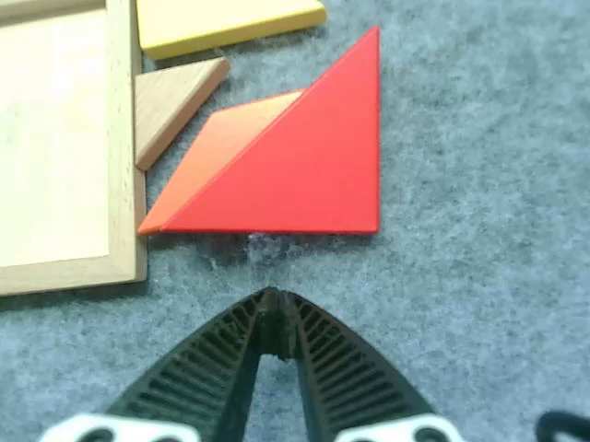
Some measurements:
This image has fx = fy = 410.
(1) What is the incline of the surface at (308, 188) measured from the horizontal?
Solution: roughly 10°
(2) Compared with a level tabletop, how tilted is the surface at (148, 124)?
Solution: roughly 3°
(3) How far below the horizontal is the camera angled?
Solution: roughly 77°
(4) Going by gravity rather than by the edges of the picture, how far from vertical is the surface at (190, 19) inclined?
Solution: roughly 87°
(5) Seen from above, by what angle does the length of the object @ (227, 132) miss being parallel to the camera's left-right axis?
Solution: roughly 45°
